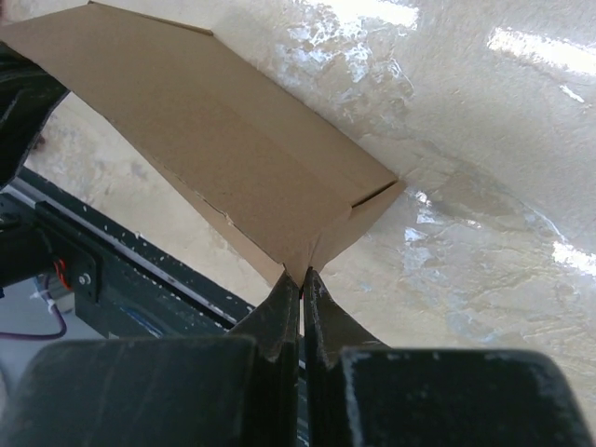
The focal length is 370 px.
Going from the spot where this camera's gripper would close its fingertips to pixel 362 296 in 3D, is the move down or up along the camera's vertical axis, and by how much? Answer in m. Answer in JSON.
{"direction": "down", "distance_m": 0.032}

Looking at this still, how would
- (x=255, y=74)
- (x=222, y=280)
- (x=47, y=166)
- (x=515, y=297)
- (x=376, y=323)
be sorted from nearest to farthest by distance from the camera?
(x=515, y=297) → (x=255, y=74) → (x=376, y=323) → (x=222, y=280) → (x=47, y=166)

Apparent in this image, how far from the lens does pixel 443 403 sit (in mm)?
30

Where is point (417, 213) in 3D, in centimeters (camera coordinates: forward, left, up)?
(23.2, -7.1, 1.0)

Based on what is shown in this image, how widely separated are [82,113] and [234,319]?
25.6 cm

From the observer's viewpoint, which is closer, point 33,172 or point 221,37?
point 221,37

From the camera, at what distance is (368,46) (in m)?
0.217

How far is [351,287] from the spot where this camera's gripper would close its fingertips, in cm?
13.1

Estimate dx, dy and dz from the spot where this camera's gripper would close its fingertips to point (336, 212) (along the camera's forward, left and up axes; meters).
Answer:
(0.002, -0.014, 0.025)

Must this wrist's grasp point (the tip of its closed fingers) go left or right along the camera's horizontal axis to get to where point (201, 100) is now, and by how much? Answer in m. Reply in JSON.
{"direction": "left", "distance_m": 0.047}

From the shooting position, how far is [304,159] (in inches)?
6.65

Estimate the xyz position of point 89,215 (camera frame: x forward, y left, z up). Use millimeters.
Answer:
(414, 246, 16)

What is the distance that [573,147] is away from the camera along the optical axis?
18.4 centimetres

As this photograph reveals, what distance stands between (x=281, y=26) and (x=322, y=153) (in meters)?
0.108

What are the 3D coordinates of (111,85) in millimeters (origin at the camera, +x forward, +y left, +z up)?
(159, 85, 63)

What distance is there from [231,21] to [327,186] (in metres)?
0.169

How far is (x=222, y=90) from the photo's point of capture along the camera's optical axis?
0.182m

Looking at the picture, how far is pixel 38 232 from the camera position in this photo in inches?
17.31

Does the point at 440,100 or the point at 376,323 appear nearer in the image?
the point at 440,100

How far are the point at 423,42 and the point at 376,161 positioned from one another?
0.234ft

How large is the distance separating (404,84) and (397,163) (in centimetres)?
4.6

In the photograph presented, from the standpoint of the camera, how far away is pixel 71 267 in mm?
443

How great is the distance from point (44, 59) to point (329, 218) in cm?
14.5

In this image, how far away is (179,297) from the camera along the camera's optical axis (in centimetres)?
37.1

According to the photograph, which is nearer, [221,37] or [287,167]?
[287,167]

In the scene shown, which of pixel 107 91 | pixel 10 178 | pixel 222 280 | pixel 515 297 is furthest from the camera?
pixel 222 280

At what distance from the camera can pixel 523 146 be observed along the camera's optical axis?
19.4 cm
